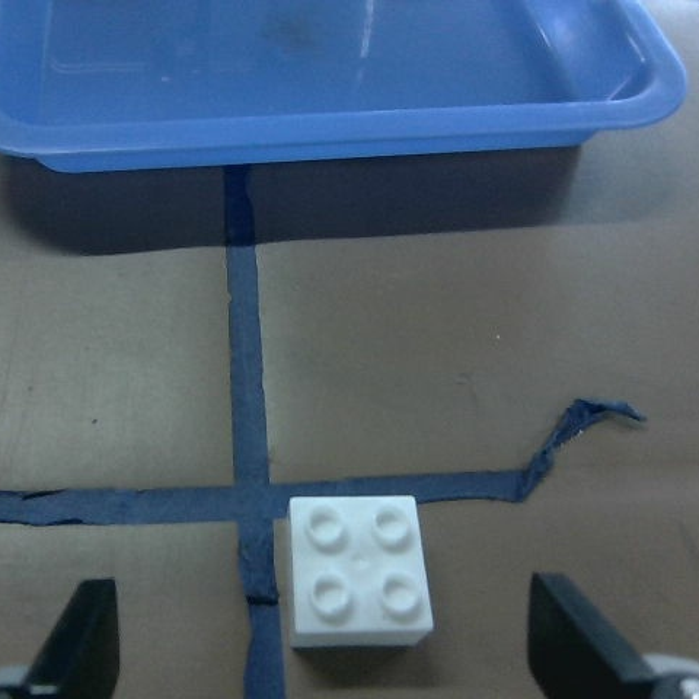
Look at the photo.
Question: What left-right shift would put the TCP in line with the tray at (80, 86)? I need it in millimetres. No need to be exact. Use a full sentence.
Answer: To be in line with the tray, the fingertips should slide 90 mm to the left.

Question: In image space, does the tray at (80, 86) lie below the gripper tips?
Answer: No.

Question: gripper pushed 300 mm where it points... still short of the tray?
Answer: no

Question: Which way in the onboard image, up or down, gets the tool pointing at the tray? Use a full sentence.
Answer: As shown by the wrist cam, the gripper reaches the tray in aim by moving up.

